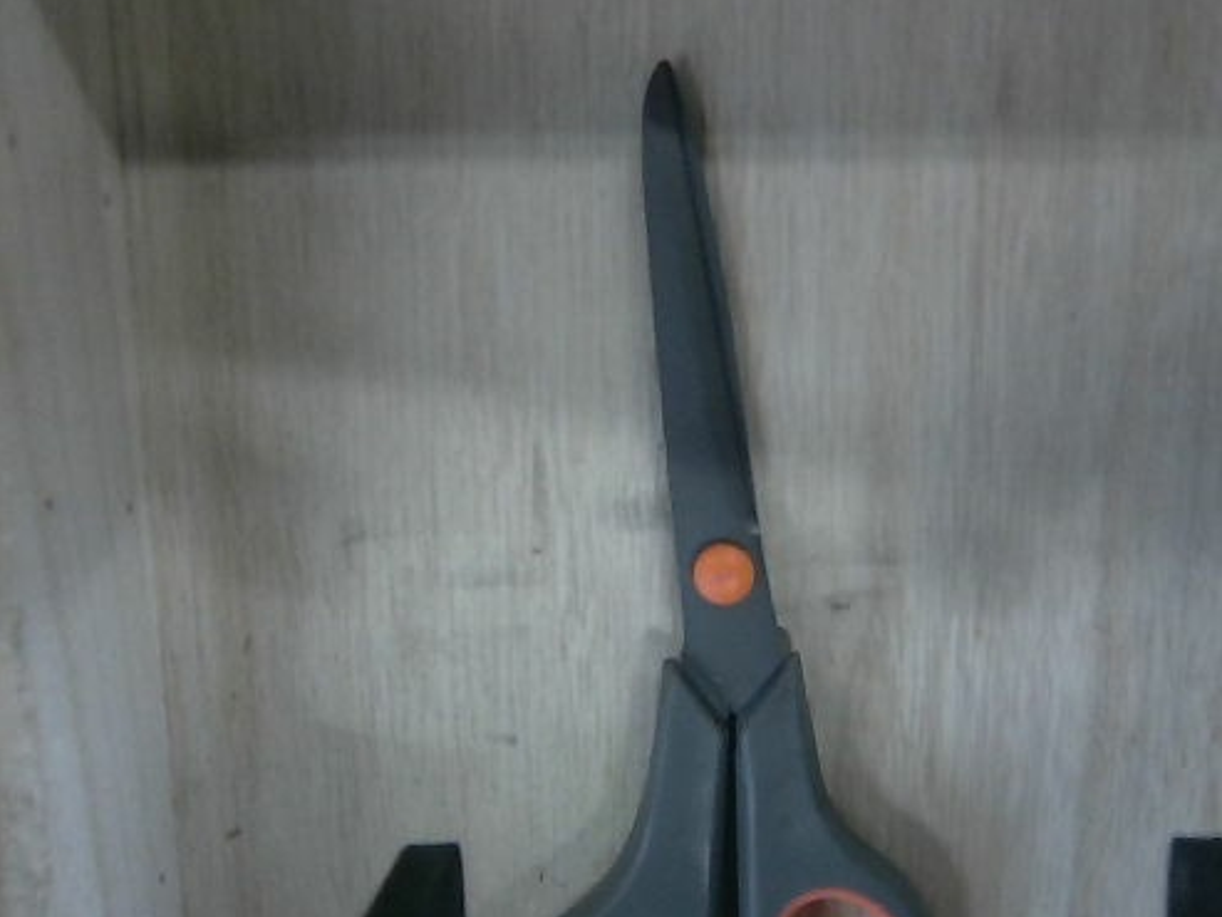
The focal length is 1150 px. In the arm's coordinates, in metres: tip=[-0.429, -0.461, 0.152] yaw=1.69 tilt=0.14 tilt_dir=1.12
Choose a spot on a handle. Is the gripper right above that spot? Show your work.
Handle: at (801, 858)
Going straight down, the gripper lands at: (773, 774)
Offset right in the picture ≈ 0.004 m
Offset up in the picture ≈ -0.015 m
Picture right, in the arm's axes = (cos(yaw), sin(yaw)) = (cos(1.69), sin(1.69)) = (-0.119, 0.993)
Picture up, in the arm's axes = (-sin(yaw), cos(yaw)) = (-0.993, -0.119)
Move = offset right × picture right + offset up × picture up = 0.004 × (-0.119, 0.993) + (-0.015) × (-0.993, -0.119) = (0.014, 0.006) m
Target = tip + move = (-0.429, -0.461) + (0.014, 0.006) = (-0.415, -0.455) m
Distance to move = √(0.014² + 0.006²) = 0.015 m
Lined up (within 0.02 m)? 0.015 < 0.02, so yes
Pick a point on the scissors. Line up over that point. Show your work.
Scissors: at (737, 846)
Going straight down, the gripper lands at: (773, 774)
Offset right in the picture ≈ -0.007 m
Offset up in the picture ≈ -0.014 m
Picture right, in the arm's axes = (cos(yaw), sin(yaw)) = (cos(1.69), sin(1.69)) = (-0.119, 0.993)
Picture up, in the arm's axes = (-sin(yaw), cos(yaw)) = (-0.993, -0.119)
Move = offset right × picture right + offset up × picture up = -0.007 × (-0.119, 0.993) + (-0.014) × (-0.993, -0.119) = (0.015, -0.005) m
Target = tip + move = (-0.429, -0.461) + (0.015, -0.005) = (-0.414, -0.466) m
Distance to move = √(0.015² + (-0.005)²) = 0.016 m
Lined up to begin with (within 0.02 m)? 0.016 < 0.02, so yes
